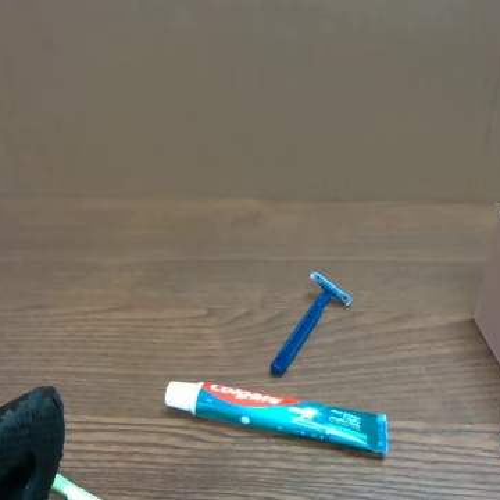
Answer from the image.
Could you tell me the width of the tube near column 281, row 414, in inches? 0.8 in
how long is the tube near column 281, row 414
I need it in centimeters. 14.4 cm
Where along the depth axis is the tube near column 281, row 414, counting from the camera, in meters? 0.283 m
